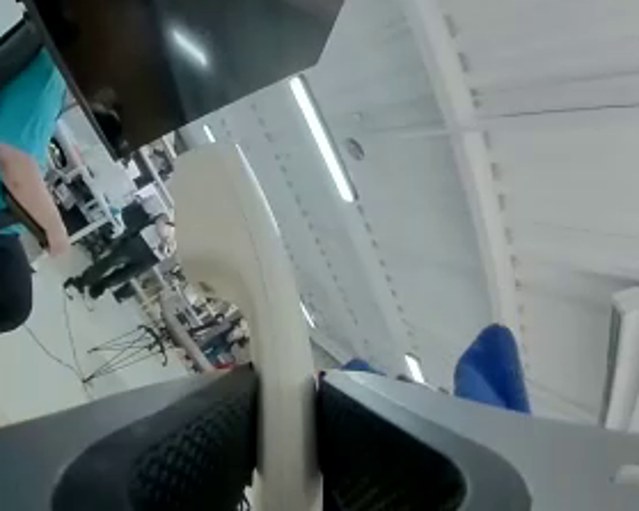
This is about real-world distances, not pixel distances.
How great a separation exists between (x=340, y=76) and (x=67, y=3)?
2728 millimetres

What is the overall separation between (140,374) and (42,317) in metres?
1.213

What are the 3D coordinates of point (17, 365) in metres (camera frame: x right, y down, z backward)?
(-1.662, 0.681, -1.507)

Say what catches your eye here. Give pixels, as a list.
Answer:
- handset (243, 246)

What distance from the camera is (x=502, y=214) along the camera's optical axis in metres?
2.288

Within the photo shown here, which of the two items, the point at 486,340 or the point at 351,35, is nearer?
the point at 486,340

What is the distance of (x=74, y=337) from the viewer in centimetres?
228.3

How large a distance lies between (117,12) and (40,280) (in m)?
2.699

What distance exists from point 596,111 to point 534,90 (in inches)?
13.66

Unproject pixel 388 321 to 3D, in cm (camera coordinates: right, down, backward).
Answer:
(90.1, 87.6, -453.5)

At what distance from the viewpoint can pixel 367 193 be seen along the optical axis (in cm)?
345.6

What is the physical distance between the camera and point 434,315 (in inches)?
148.18

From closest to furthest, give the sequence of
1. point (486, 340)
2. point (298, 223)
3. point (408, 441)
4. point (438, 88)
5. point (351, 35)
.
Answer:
1. point (408, 441)
2. point (486, 340)
3. point (438, 88)
4. point (351, 35)
5. point (298, 223)

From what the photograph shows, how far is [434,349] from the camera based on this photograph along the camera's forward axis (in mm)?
4194

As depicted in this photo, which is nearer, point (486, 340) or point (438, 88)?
point (486, 340)

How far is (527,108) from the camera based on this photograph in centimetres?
170.5

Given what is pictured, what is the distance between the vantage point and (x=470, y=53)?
1.748 m

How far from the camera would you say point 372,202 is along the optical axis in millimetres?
3501
